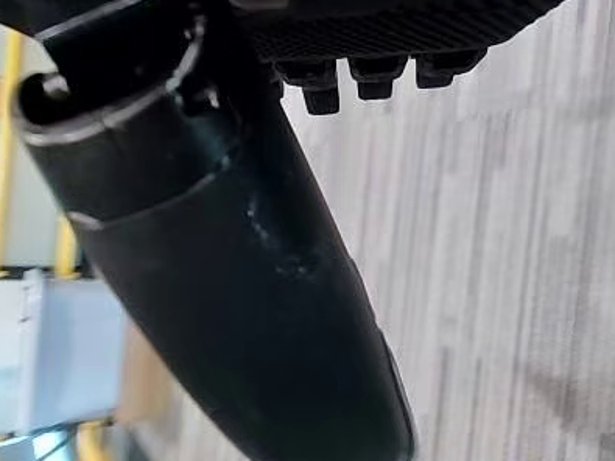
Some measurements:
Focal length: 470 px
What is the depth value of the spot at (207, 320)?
6.6 centimetres
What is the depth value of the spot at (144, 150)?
5.5 centimetres
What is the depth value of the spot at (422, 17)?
6.4 centimetres
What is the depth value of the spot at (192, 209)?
5.9 centimetres
